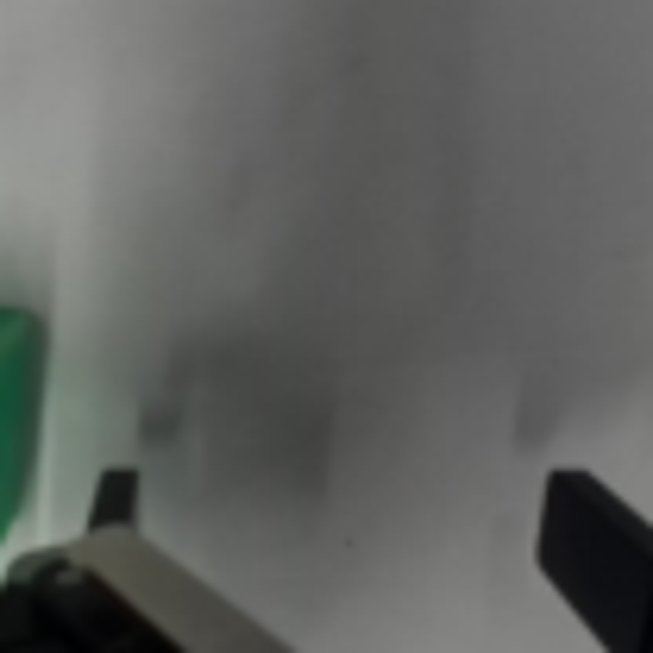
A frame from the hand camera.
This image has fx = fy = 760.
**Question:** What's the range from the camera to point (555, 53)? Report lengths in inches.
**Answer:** Around 6.8 in.

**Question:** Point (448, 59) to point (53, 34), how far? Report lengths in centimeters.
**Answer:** 8.2 cm

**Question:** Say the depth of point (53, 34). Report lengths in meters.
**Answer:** It's 0.154 m away.

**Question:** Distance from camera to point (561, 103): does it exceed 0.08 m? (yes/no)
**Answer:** yes

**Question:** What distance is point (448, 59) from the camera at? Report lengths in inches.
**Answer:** It's roughly 6.7 in from the lens.

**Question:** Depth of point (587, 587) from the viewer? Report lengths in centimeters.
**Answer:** Approximately 13.9 cm.

